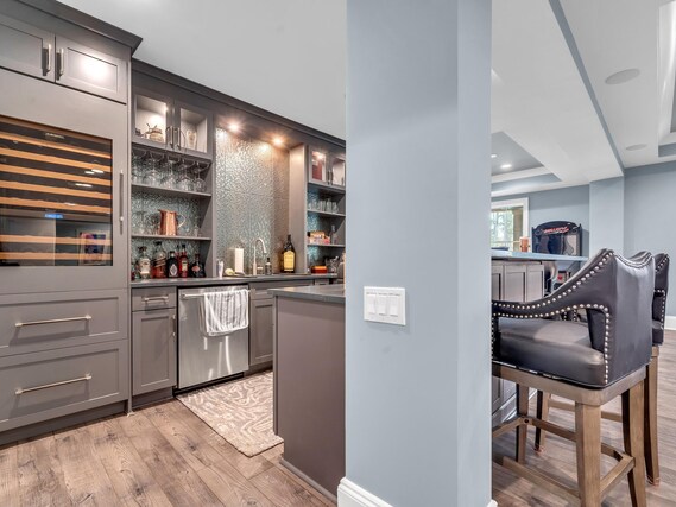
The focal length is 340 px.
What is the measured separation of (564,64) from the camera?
8.24 feet

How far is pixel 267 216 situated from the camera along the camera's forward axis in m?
4.08

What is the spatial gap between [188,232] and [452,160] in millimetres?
2963

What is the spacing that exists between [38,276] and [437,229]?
7.92 feet

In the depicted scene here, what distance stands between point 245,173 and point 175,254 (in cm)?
121

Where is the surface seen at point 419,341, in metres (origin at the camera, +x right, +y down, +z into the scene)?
(0.28, 0.30, 1.14)

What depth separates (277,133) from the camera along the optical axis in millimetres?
3873

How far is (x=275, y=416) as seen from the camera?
1869mm

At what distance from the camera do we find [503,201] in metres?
7.61

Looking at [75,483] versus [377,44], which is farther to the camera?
[75,483]

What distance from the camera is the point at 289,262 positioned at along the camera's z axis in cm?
410

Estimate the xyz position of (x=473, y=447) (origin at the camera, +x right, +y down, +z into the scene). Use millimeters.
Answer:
(449, 641, 1114)

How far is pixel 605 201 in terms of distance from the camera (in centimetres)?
602

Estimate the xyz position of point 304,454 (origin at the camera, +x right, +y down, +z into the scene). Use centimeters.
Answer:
(-17, 101, 170)

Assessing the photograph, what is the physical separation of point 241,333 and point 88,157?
5.93 ft

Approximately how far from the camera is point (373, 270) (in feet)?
4.17

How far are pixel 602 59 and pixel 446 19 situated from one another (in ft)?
8.48

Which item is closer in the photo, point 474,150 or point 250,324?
point 474,150

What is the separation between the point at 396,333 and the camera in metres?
1.20

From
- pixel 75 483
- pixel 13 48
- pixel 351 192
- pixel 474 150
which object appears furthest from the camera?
pixel 13 48

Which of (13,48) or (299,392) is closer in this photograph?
(299,392)

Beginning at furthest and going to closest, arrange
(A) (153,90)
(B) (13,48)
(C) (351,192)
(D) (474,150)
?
(A) (153,90)
(B) (13,48)
(C) (351,192)
(D) (474,150)

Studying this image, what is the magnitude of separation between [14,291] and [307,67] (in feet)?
8.49
